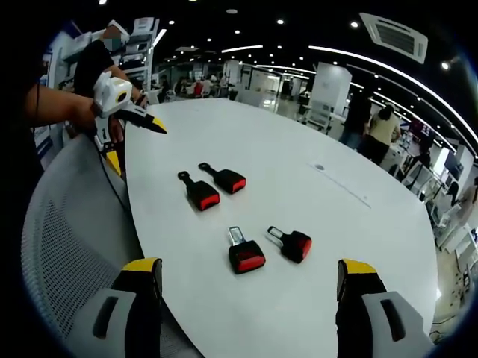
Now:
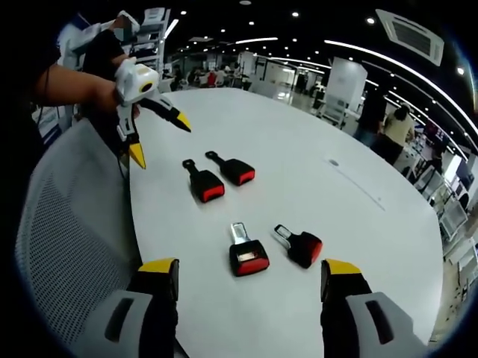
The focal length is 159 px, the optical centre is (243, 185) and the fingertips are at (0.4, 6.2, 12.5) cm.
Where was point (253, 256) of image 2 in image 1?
[251, 255]
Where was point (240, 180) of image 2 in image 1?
[233, 188]
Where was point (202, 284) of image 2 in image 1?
[205, 283]
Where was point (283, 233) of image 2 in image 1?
[275, 233]
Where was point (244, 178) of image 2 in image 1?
[237, 187]
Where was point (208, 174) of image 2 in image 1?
[203, 184]
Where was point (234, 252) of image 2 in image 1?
[233, 253]
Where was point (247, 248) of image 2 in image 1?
[245, 248]
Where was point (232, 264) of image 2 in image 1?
[232, 263]
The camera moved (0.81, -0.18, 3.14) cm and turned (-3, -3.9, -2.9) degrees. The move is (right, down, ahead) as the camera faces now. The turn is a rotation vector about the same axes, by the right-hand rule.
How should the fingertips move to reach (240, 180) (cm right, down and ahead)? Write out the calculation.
In image 1: (233, 188)
Lens distortion: small
Without the rotation = (233, 188) rotated by (3, 3.9, 2.9) degrees = (244, 179)
Disparity in x = 244 - 240 = 4 px, too small to triangulate
Estimated depth ~ 34.4 cm
Right of the camera = (x - centre x) * depth / focal length = (240 - 243) * 34.4 / 159 = -0.6 cm
Down from the camera = (y - centre y) * depth / focal length = (180 - 185) * 34.4 / 159 = -1.1 cm
Offset = (right, down, depth) - fingertips = (-0.6, -1.1, 34.4) - (0.4, 6.2, 12.5) = (-1.0, -7.3, 21.9) cm
Between the fingers? no
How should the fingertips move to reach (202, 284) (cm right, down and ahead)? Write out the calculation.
In image 1: (205, 283)
Lens distortion: too large to triangulate
Estimated depth ~ 19.2 cm
Right of the camera ~ -6.0 cm
Down from the camera ~ 14.3 cm
Offset = (right, down, depth) - fingertips = (-6.0, 14.3, 19.2) - (0.4, 6.2, 12.5) = (-6.4, 8.1, 6.7) cm
Between the fingers? no
